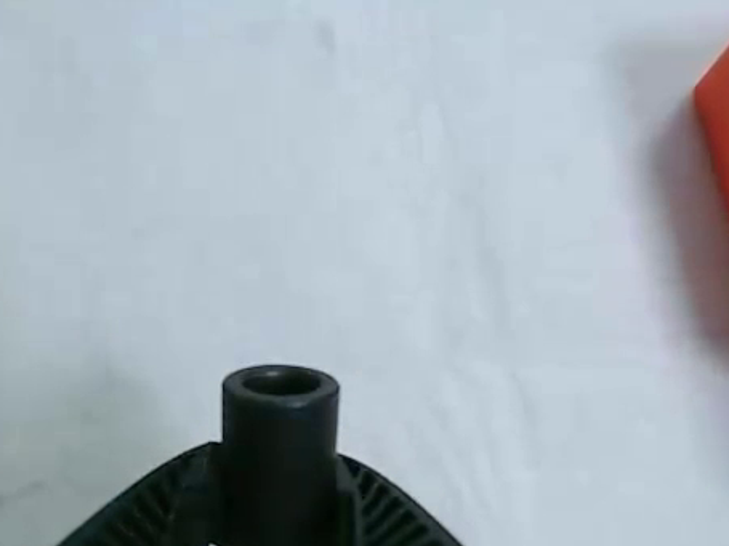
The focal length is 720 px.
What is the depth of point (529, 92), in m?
0.224
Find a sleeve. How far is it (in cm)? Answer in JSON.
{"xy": [277, 450], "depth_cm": 12.1}
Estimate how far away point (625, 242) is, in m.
0.211
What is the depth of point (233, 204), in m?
0.218
